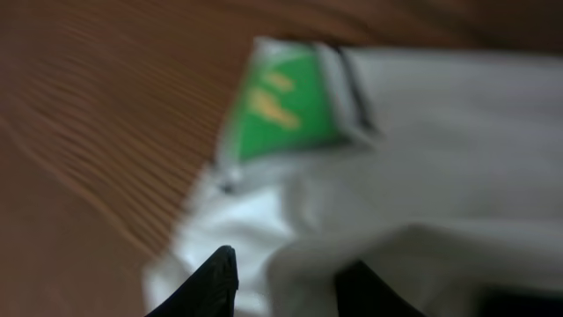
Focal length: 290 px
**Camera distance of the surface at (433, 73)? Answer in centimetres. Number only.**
15.3

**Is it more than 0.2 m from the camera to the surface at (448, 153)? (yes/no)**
No

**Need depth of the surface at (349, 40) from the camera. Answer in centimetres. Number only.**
17.5

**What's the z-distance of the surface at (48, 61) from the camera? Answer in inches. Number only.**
10.5

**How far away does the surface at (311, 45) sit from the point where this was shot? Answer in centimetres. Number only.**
18.2

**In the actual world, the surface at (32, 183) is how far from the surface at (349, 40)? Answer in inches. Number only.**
12.2

